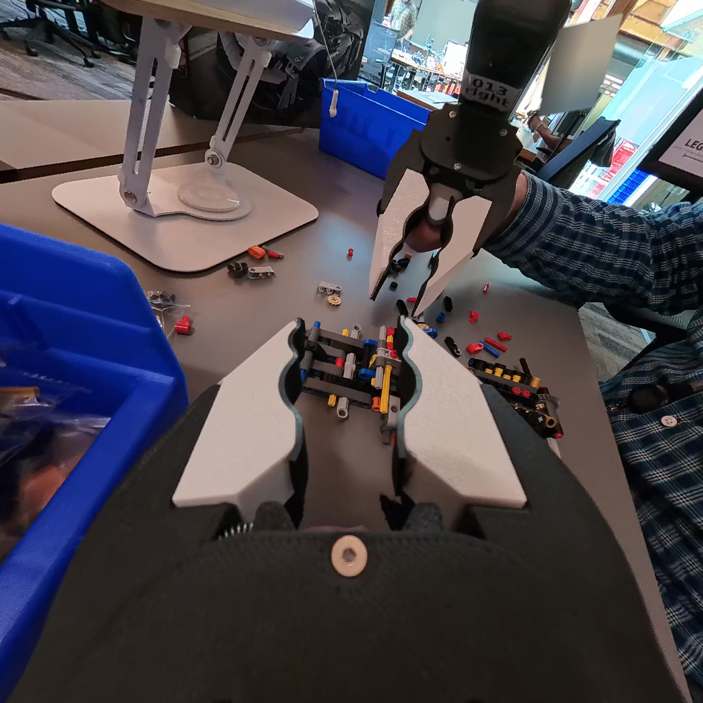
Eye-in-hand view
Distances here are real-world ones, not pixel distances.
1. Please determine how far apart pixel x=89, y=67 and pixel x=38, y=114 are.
About 377.6 cm.
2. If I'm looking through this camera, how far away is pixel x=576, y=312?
About 41.6 cm.
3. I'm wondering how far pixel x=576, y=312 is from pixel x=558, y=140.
About 268.1 cm.
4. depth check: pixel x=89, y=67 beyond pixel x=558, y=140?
Yes.
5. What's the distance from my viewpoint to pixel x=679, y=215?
About 34.2 cm.
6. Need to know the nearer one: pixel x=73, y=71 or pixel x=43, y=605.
Pixel x=43, y=605.
